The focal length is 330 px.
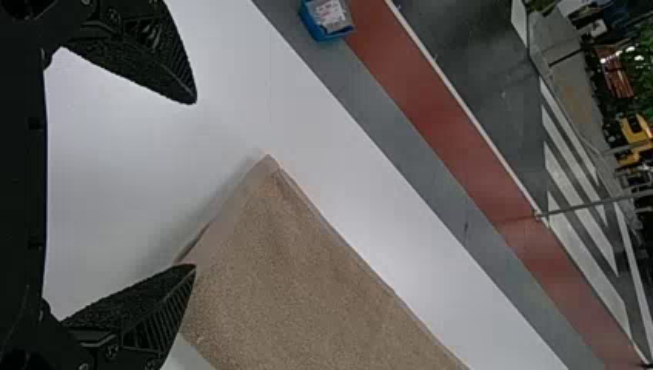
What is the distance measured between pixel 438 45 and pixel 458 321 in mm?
3007

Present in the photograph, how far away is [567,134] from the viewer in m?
5.36

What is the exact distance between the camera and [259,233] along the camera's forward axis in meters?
0.30

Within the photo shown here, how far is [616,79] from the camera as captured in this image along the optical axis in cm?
794.2

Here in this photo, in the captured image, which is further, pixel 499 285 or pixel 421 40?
pixel 421 40

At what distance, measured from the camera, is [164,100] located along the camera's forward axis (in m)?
0.28

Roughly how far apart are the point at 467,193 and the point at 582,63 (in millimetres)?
8975

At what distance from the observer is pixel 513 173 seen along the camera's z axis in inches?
124.55

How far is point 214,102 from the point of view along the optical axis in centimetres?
30.9

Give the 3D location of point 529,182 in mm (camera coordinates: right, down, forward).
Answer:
(2049, -10, 3355)

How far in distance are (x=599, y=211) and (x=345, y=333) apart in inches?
244.10

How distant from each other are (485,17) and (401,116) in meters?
3.30

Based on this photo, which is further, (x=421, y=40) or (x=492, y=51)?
(x=492, y=51)

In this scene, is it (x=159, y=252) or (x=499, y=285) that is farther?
(x=499, y=285)

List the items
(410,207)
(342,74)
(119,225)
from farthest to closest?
(342,74)
(410,207)
(119,225)

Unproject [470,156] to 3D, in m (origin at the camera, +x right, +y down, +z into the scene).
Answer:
(1.143, -0.216, 2.644)

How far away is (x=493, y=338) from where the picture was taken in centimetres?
49.5

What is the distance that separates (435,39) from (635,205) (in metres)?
6.79

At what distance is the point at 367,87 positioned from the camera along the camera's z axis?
2002 millimetres

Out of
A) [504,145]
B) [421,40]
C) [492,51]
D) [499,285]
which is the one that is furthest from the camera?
[492,51]

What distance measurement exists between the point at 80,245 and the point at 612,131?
9288mm

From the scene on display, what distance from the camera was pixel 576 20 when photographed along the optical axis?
7.55 meters

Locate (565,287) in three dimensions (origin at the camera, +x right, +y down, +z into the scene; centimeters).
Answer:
(221.2, 96.1, 305.2)
